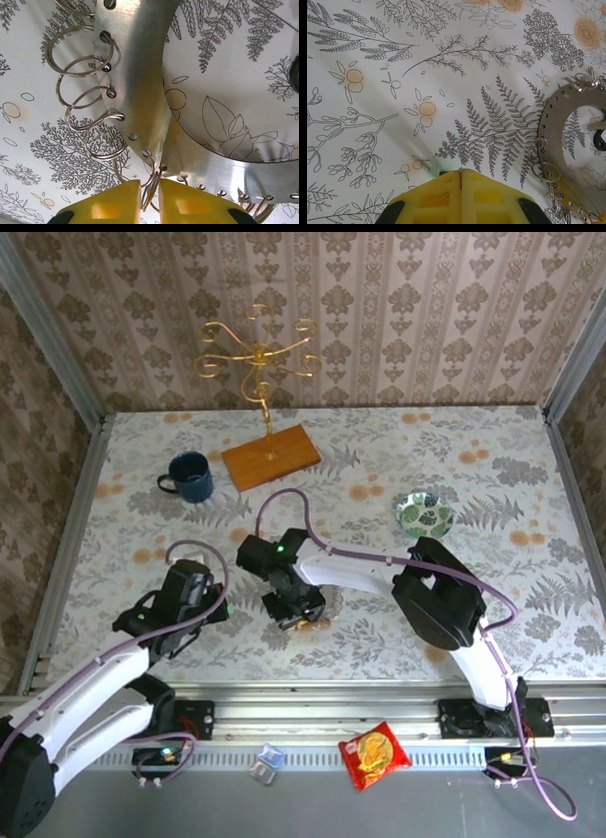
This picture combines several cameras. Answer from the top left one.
| range to pixel (x=36, y=73) | 8.6 cm. |
| range to pixel (x=154, y=115) | 8.7 cm. |
| range to pixel (x=88, y=100) | 9.0 cm. |
| range to pixel (x=248, y=109) | 8.5 cm. |
| range to pixel (x=172, y=164) | 10.0 cm. |
| range to pixel (x=205, y=197) | 7.0 cm. |
| distance from camera to pixel (x=135, y=98) | 8.5 cm. |
| straight-line distance pixel (x=172, y=164) to pixel (x=36, y=73) | 7.8 cm. |
